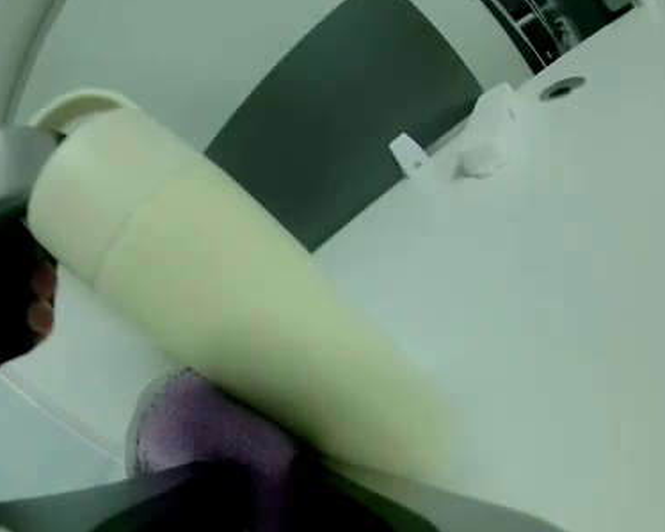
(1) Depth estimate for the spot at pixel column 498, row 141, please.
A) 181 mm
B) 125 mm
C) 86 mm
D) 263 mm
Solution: D)
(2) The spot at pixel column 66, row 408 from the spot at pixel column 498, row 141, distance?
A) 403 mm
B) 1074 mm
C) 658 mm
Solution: B)
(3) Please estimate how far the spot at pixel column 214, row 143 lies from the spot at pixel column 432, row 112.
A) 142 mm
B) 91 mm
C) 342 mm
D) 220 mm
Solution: C)
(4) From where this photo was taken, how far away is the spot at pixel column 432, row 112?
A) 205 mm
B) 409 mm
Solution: B)
